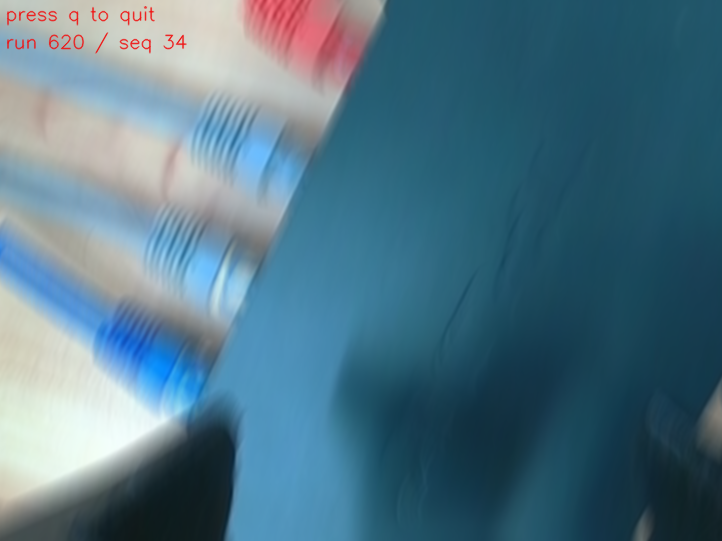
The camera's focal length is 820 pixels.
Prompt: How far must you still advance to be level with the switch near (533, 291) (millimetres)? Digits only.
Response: 34

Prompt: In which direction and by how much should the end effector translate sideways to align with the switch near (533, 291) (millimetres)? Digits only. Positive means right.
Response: +20

